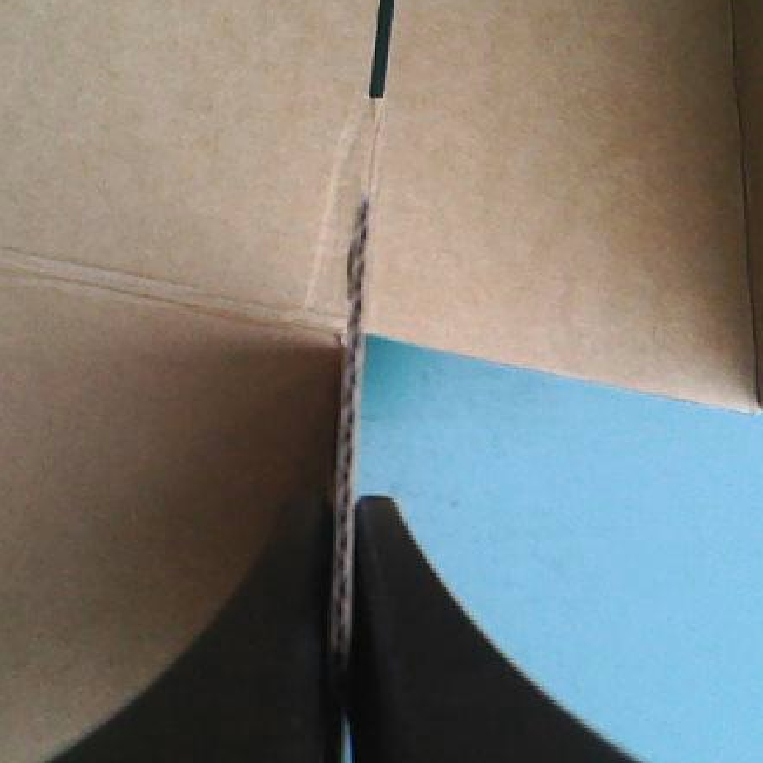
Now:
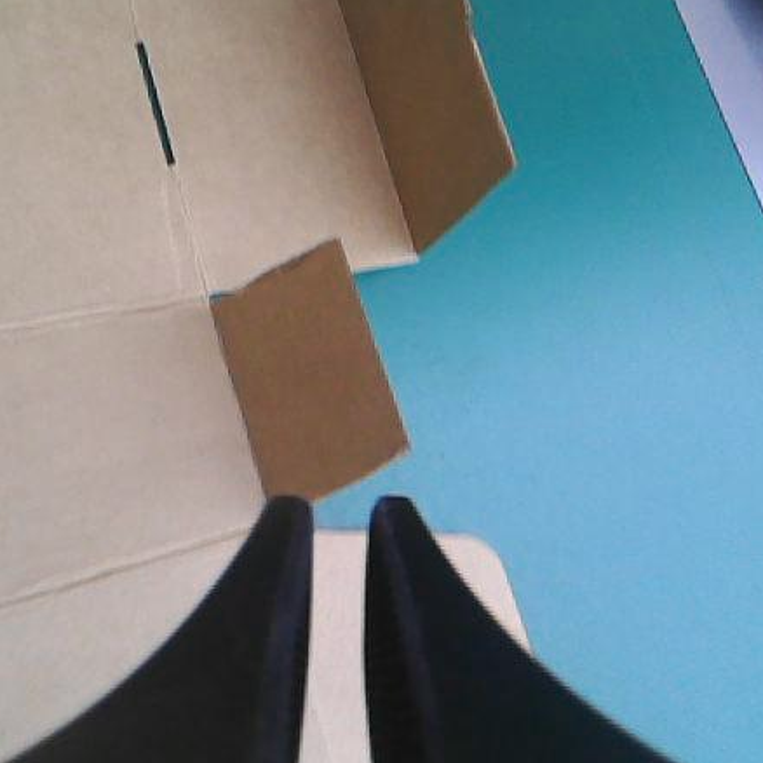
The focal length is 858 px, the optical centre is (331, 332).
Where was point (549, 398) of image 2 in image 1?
[603, 459]
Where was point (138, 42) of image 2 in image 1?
out of view
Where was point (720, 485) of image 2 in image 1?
out of view
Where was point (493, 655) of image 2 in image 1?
on the gripper
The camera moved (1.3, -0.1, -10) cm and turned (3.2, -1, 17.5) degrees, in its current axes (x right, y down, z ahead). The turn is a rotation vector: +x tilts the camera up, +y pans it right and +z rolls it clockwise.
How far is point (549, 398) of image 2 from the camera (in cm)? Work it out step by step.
Same point in image 1: (603, 459)
Lens distortion: small
Without the rotation = (603, 459) rotated by (-3.2, 1, -17.5) degrees = (655, 417)
Disparity in x = 655 - 549 = 106 px
Pixels from centre = 655 - 331 = 324 px
Depth = (focal length · move right - pixels from centre · move ahead) / disparity = (858 · 1.3 - 324 · (-10)) / 106 = (1115.4 - (-3240)) / 106 = 4355.4 / 106 = 41.1 cm
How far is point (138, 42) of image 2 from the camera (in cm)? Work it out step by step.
Same point in image 1: out of view, so can't triangulate
Depth by eye ≈ 37.9 cm
